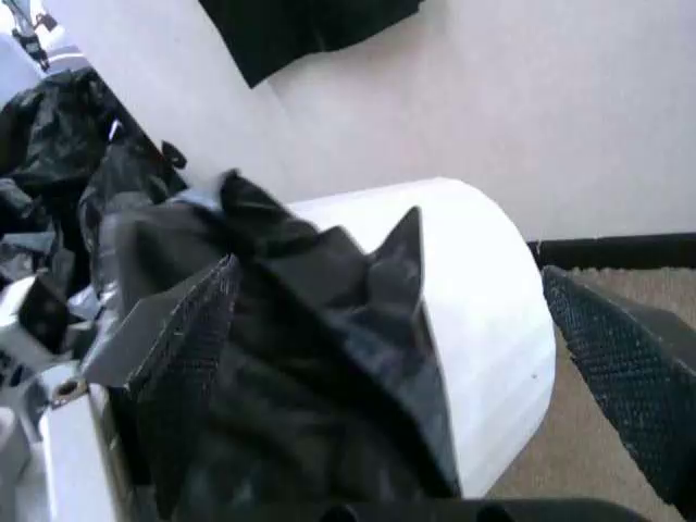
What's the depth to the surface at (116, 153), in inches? 33.3 inches
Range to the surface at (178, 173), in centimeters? 89.3 centimeters
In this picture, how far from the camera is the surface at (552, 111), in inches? 17.3 inches
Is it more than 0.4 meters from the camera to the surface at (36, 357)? Nope
